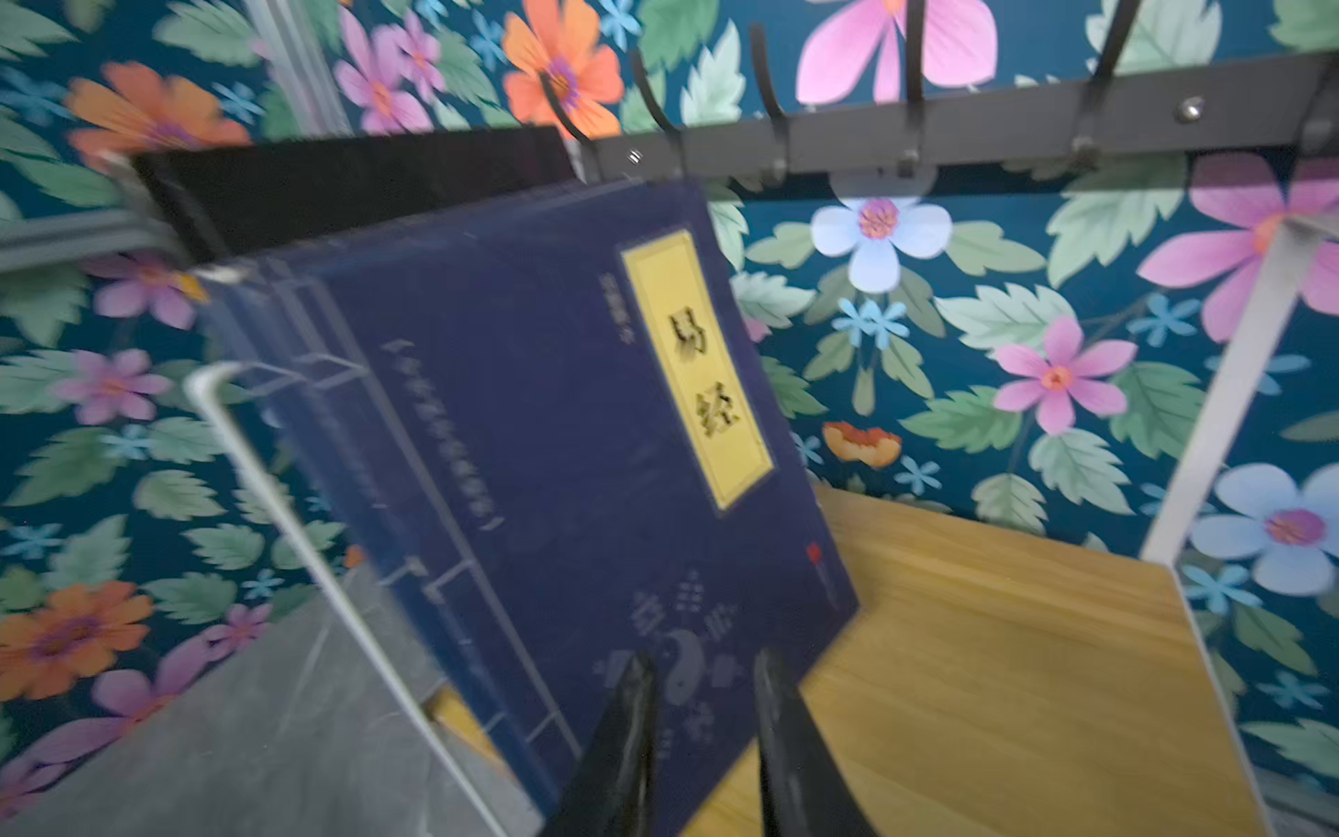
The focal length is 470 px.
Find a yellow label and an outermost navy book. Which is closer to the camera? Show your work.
Yellow label: at (676, 309), depth ≈ 16.3 cm
Outermost navy book: at (509, 379), depth ≈ 12.7 cm
Compare the depths: 12.7 < 16.3
Closer: outermost navy book
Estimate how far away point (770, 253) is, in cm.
36.8
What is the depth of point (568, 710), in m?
0.139
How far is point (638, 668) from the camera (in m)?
0.085
